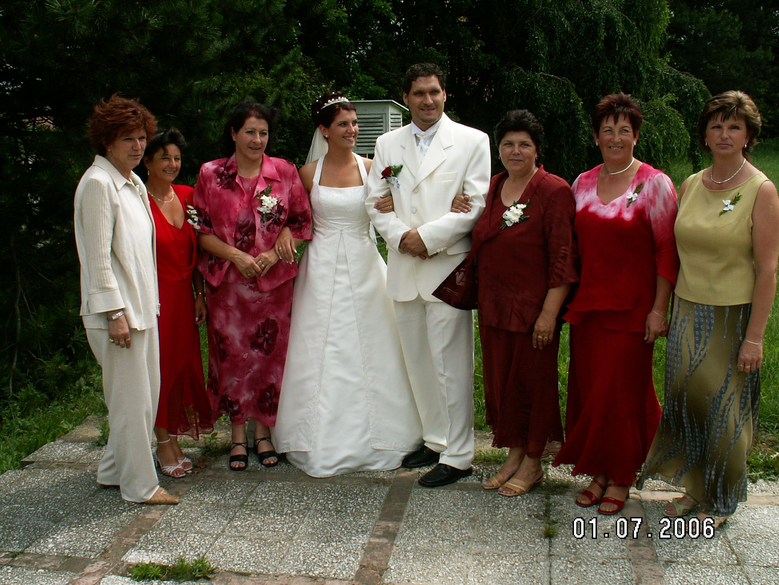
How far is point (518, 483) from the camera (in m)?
3.94
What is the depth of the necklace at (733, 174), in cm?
349.0
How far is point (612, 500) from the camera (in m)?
3.77
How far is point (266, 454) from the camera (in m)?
4.31
